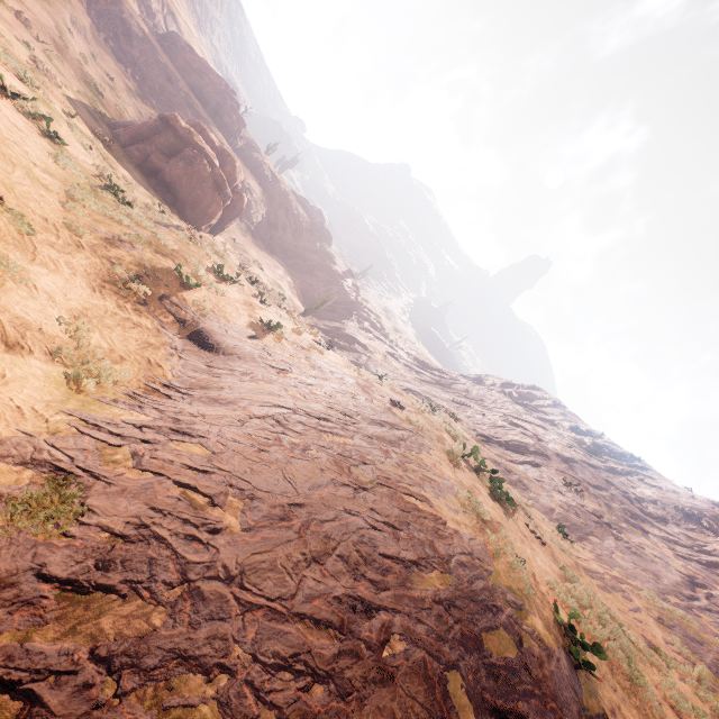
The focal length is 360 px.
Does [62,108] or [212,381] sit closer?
[212,381]

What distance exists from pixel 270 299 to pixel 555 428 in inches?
1461

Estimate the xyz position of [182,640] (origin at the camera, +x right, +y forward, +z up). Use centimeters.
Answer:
(-146, 297, -233)

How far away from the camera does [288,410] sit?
7434 mm

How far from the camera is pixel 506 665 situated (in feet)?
13.9

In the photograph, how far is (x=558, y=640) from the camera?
518 centimetres

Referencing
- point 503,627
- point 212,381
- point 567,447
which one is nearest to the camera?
point 503,627

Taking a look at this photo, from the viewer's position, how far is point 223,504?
4.30 metres

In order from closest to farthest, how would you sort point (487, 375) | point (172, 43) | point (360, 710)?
point (360, 710) → point (172, 43) → point (487, 375)

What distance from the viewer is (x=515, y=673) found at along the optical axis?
167 inches

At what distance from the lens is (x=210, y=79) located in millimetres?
44938

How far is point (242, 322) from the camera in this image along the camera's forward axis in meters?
10.9

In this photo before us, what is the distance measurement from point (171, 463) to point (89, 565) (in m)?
1.46

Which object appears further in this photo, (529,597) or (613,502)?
(613,502)

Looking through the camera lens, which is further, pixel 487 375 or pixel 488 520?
pixel 487 375

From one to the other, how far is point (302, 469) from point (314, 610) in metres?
2.12

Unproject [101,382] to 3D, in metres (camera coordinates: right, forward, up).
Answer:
(-4.14, 5.77, -0.37)

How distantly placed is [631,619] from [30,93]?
2472cm

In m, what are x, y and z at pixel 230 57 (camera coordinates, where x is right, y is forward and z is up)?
(-27.71, 77.44, 64.97)

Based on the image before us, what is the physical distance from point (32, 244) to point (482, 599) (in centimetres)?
973

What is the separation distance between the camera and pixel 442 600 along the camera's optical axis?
4535mm

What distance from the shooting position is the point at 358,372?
12945 mm

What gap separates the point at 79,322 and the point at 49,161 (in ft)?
23.0
